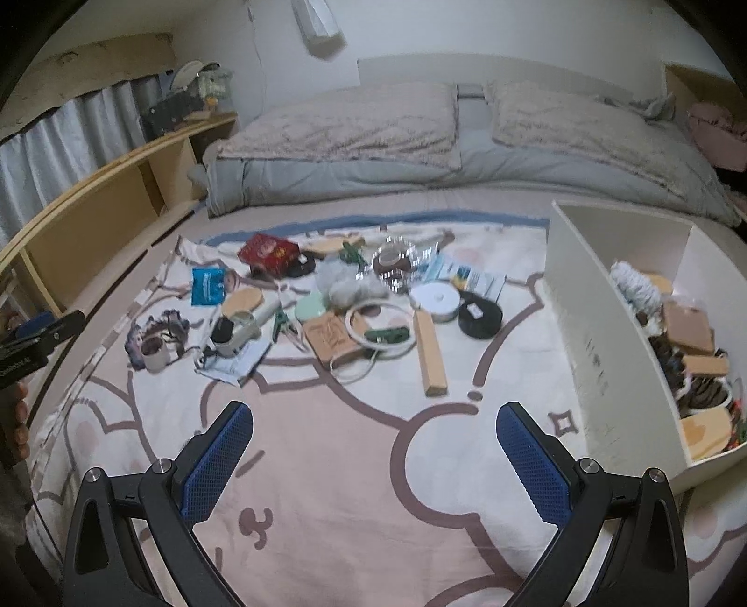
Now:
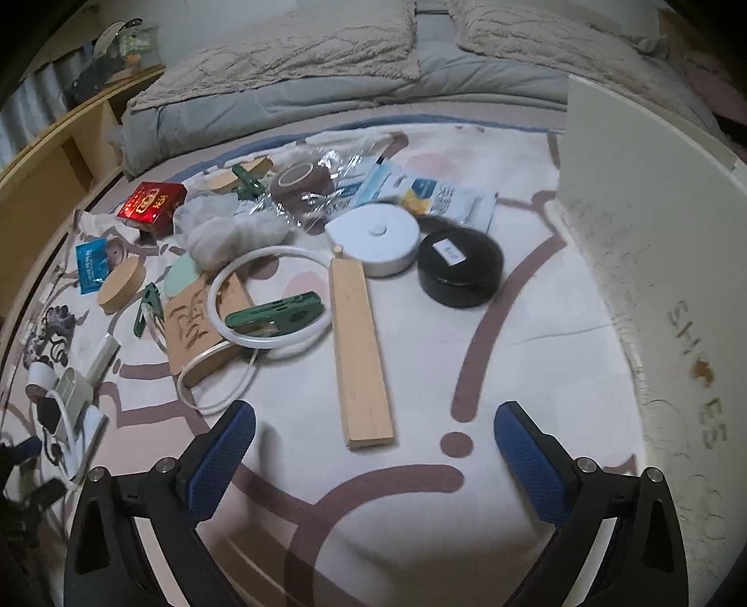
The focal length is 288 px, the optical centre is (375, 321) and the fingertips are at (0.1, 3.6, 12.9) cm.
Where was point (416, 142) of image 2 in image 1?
[460, 239]
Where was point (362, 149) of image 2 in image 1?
[428, 243]
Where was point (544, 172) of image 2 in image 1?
[539, 259]
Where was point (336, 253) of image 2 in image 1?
[416, 307]
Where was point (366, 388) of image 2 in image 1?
[436, 367]
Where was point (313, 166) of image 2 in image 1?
[402, 255]
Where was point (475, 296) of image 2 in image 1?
[487, 333]
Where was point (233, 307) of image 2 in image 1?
[362, 329]
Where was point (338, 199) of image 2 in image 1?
[414, 274]
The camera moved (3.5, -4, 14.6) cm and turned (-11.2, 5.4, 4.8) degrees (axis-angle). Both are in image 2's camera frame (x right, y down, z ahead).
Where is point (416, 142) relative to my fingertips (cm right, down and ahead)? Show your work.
Match in image 1: (460, 239)
Lens distortion: too large to triangulate
Depth ≈ 22.2 cm
Right of the camera ≈ 3.7 cm
Down from the camera ≈ -16.1 cm
Offset = (right, down, depth) − fingertips = (3.7, -16.1, 22.2) − (0.1, 3.6, 12.9) = (3.6, -19.7, 9.3) cm
Would closing now pinch that exact spot? no
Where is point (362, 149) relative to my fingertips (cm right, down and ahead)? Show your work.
Match in image 1: (428, 243)
Lens distortion: too large to triangulate
Depth ≈ 22.2 cm
Right of the camera ≈ -1.1 cm
Down from the camera ≈ -15.2 cm
Offset = (right, down, depth) − fingertips = (-1.1, -15.2, 22.2) − (0.1, 3.6, 12.9) = (-1.2, -18.8, 9.3) cm
Would closing now pinch that exact spot? no
